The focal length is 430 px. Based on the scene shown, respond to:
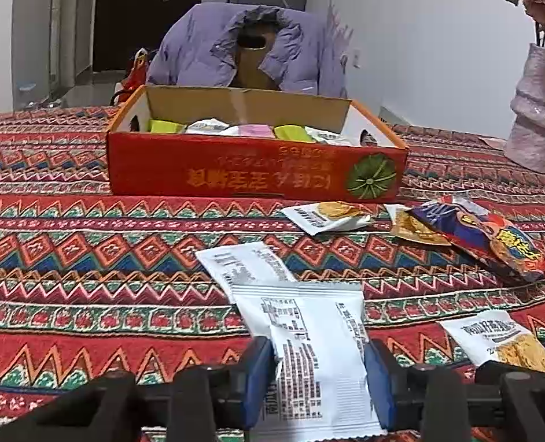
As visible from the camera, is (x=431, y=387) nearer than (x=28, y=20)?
Yes

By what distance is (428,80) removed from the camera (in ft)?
4.42

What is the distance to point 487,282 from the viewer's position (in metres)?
0.37

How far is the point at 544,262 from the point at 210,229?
336 millimetres

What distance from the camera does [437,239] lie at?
1.360ft

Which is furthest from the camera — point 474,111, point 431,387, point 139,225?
point 474,111

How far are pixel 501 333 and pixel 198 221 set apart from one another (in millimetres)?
294

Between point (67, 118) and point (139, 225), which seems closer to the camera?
point (139, 225)

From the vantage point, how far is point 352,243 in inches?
16.08

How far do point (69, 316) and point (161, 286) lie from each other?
0.251 ft

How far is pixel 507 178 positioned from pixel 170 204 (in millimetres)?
529

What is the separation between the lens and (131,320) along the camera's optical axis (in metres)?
0.29

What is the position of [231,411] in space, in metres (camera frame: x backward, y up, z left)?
(-0.091, -0.043, 0.010)

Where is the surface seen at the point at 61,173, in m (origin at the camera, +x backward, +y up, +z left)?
(-0.478, 0.059, 0.257)

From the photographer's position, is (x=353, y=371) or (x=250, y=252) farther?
(x=250, y=252)

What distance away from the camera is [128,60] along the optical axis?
4458mm

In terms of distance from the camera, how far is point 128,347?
10.48 inches

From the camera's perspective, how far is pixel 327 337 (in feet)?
0.48

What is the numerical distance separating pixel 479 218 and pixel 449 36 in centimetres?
104.3

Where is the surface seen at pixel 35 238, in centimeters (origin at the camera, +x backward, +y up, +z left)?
(-35.9, -1.3, 22.1)

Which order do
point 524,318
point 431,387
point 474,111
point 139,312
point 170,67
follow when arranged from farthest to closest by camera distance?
point 170,67 → point 474,111 → point 524,318 → point 139,312 → point 431,387

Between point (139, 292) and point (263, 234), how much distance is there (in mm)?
136

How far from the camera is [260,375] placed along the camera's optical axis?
11.1cm
